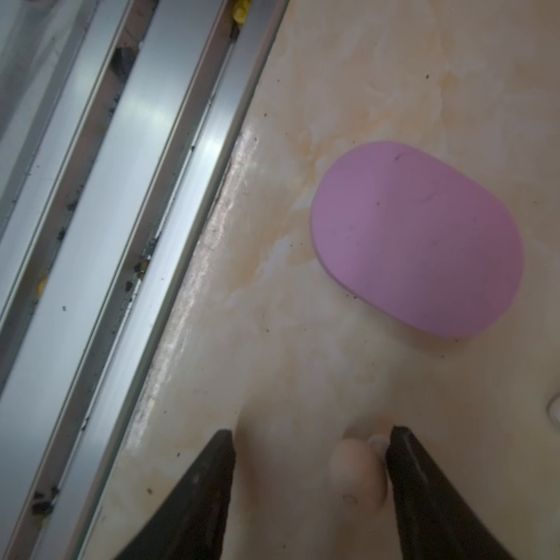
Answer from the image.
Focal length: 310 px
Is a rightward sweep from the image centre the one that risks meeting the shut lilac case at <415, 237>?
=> Yes
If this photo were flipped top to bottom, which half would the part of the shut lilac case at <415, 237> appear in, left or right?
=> Right
